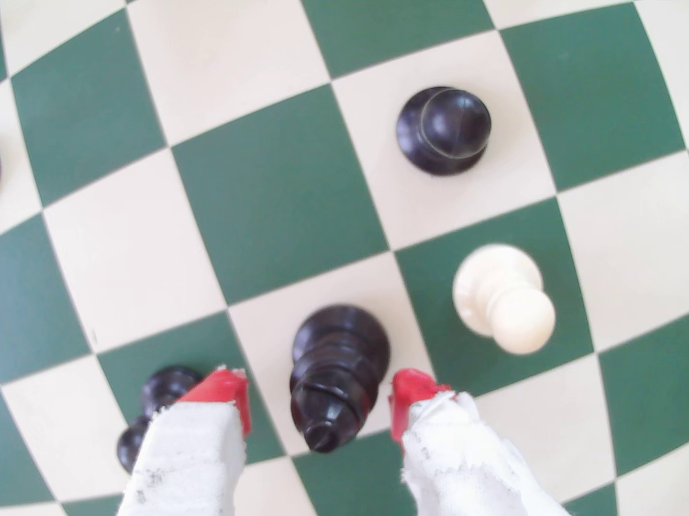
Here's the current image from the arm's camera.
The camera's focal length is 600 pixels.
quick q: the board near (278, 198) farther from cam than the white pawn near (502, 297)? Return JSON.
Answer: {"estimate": true}
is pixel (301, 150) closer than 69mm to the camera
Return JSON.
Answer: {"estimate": false}
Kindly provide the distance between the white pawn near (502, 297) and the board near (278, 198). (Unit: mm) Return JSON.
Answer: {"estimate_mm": 51}
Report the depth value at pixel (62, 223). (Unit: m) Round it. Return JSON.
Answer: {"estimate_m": 0.13}
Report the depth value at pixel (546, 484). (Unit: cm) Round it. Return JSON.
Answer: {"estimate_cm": 13}
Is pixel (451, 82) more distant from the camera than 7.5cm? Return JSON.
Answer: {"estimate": true}
